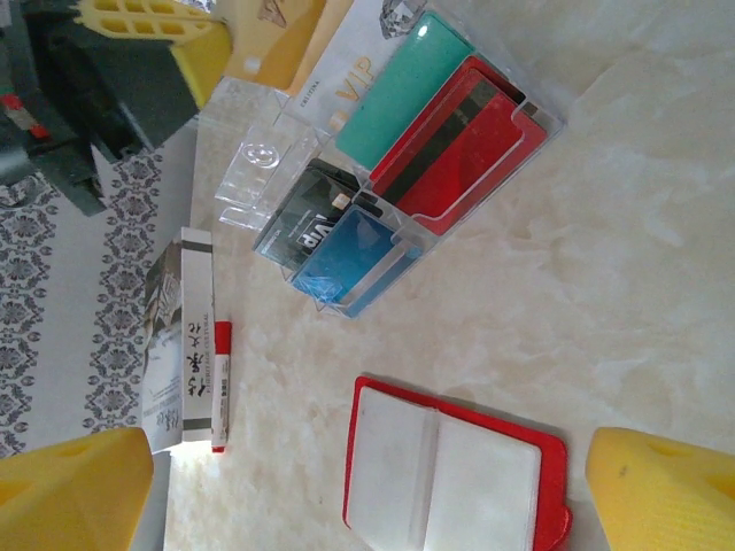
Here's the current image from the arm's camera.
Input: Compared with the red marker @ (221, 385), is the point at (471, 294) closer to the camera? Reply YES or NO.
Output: YES
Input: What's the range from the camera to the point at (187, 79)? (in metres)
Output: 0.212 m
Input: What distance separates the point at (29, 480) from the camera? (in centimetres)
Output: 6.9 cm
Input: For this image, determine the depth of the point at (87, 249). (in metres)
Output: 0.663 m
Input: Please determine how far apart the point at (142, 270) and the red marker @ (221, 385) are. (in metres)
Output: 0.308 m
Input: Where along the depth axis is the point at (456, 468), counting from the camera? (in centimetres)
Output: 24.4 cm
